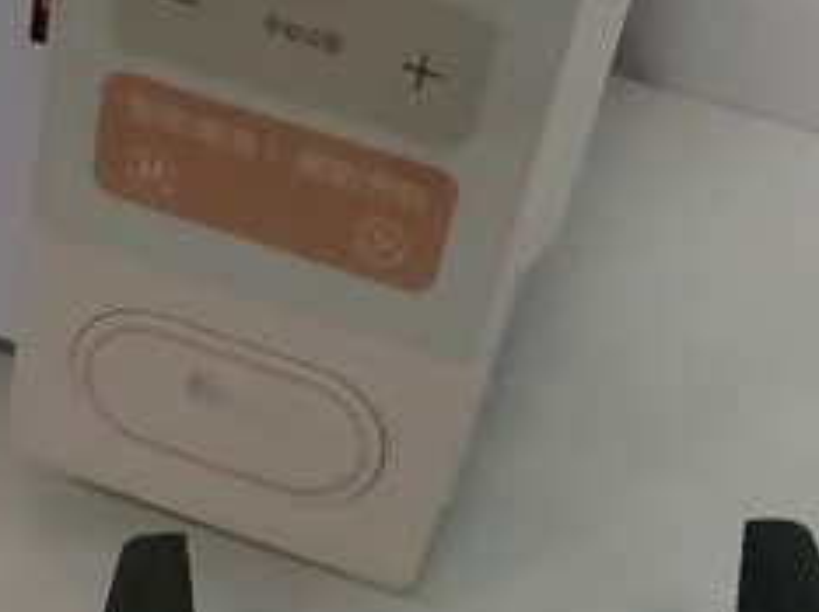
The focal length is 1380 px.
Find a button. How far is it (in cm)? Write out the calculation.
Pixel: (229, 403)
Edge pixels: (74, 352), (378, 459)
Span in pixels = sqrt((378 - 74)^2 + (459 - 352)^2) = 322 px
True span: about 5.7 cm
Distance from the camera = focal length * true span / span in pixels = 1380 * 5.7 / 322 = 24.4 cm
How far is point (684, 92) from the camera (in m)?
0.52
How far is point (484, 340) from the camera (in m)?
0.22
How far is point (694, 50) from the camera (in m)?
0.52
